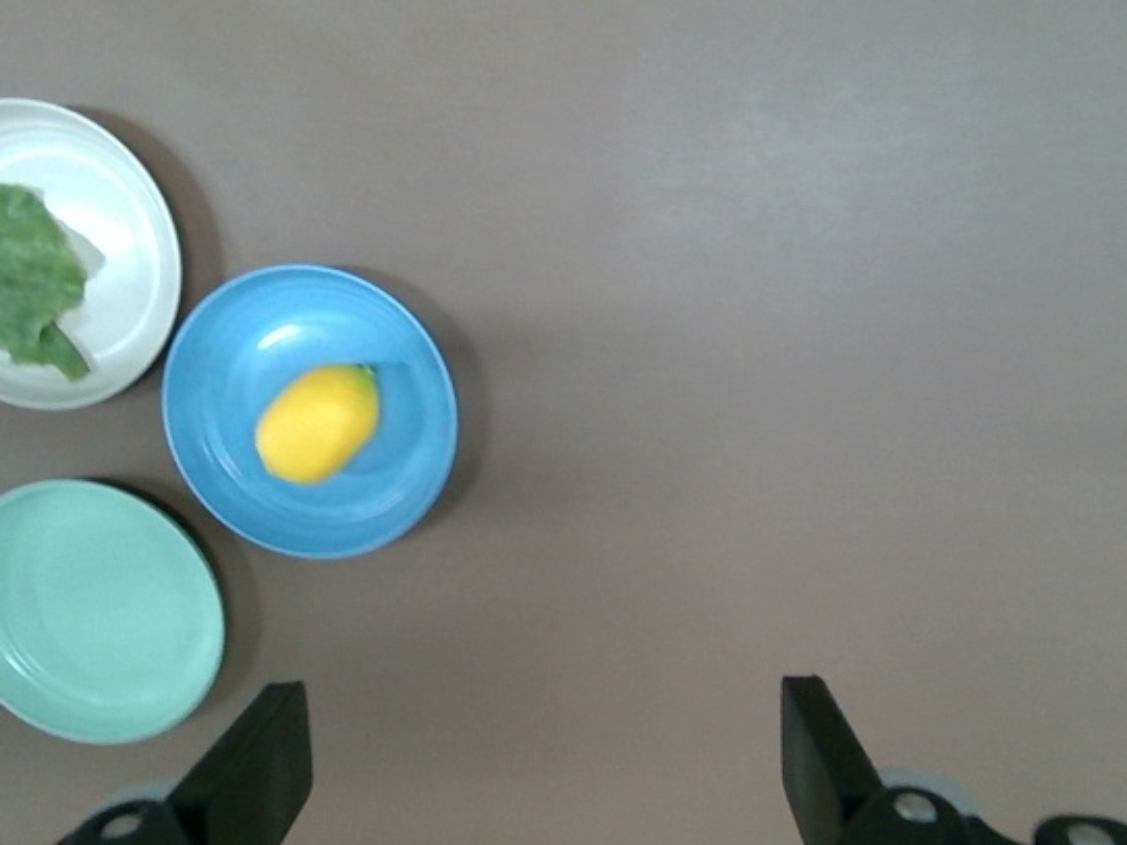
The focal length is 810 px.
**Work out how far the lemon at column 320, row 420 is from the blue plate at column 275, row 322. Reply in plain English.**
The distance is about 92 mm.

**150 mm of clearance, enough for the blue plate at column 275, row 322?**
No.

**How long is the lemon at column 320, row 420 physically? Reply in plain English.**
89 mm, roughly.

